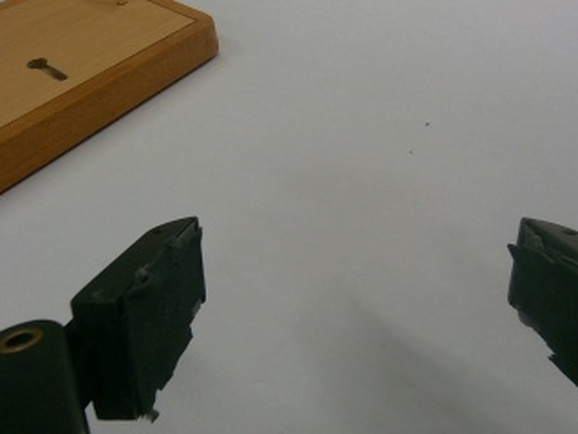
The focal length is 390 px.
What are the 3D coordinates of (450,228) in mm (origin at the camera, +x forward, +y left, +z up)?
(158, -67, -5)

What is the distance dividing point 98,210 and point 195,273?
0.344ft

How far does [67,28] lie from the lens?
0.228 m

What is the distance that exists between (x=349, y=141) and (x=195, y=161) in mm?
74

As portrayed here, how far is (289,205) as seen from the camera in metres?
0.170

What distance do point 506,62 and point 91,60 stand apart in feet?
0.763

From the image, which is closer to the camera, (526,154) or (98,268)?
(98,268)

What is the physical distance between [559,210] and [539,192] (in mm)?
11

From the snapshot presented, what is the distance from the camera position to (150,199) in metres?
0.176

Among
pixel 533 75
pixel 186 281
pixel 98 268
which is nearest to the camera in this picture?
pixel 186 281

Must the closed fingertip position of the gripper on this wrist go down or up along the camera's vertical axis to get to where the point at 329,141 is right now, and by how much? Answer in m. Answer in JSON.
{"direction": "up", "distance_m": 0.043}

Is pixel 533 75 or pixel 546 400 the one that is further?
pixel 533 75

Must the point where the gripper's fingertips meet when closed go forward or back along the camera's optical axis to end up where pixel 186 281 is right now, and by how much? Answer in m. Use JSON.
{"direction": "back", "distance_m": 0.025}

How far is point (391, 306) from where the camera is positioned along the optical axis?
0.139m

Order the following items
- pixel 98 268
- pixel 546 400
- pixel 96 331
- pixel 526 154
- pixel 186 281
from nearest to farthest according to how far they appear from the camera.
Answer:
pixel 96 331
pixel 186 281
pixel 546 400
pixel 98 268
pixel 526 154

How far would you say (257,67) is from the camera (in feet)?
0.763

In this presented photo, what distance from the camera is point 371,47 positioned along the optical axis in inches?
9.48

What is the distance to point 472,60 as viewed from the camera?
8.99 inches

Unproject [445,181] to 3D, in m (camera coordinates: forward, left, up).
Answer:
(0.173, -0.071, 0.016)

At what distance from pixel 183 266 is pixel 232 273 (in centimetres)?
6.8

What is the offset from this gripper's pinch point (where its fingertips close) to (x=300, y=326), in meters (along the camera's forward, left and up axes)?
(0.026, 0.014, -0.032)

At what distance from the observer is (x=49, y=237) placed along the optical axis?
167mm

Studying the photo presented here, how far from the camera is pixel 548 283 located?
0.247 ft

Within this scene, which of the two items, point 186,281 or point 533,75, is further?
point 533,75

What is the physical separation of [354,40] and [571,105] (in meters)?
0.132

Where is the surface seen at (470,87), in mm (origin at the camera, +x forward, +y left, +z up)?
(213, -103, 73)

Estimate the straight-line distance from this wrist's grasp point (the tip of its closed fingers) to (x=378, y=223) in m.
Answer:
0.054
